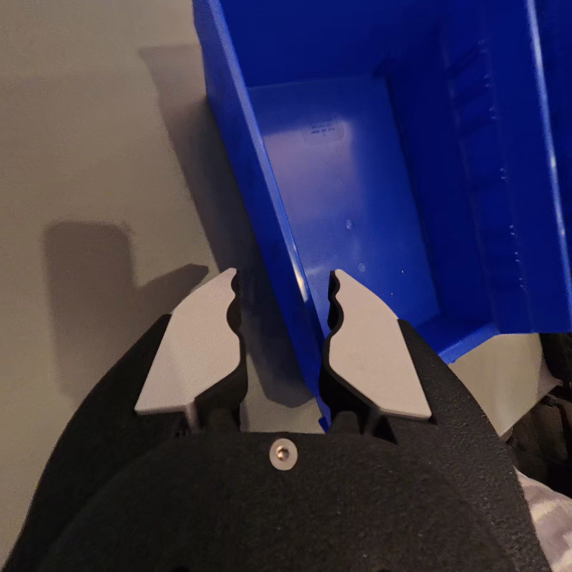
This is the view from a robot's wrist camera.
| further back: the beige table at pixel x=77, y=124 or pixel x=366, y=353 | The beige table at pixel x=77, y=124 |
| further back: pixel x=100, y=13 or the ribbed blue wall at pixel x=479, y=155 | The ribbed blue wall at pixel x=479, y=155 |
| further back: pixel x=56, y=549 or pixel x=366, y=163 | Pixel x=366, y=163 |
